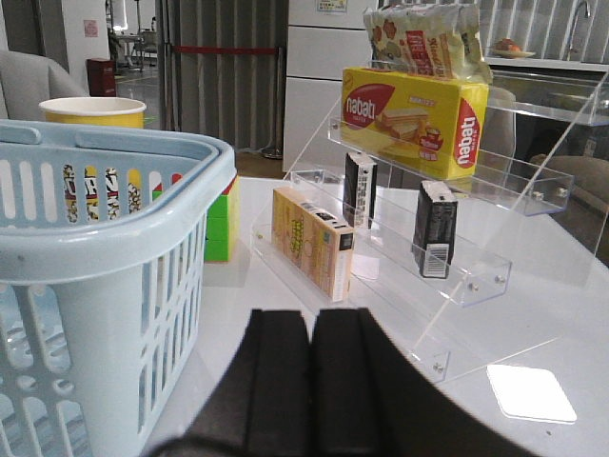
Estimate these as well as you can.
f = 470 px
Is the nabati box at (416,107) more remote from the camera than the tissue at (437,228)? yep
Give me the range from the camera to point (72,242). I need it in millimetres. I'd estimate 198 mm.
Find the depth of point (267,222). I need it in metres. It's roughly 0.655 m from the lens.
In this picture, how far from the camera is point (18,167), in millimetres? Around 410 mm.
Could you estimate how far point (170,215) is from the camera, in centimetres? About 23.1 cm from the camera.
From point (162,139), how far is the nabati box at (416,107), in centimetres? Somewhere around 25.1 cm.
